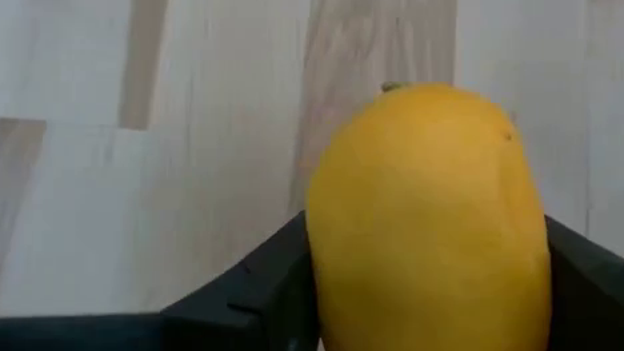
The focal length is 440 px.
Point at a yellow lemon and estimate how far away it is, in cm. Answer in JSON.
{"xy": [427, 231], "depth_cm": 7.3}
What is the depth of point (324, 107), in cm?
13.1
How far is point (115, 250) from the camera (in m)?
0.121
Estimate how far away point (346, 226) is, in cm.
7.6
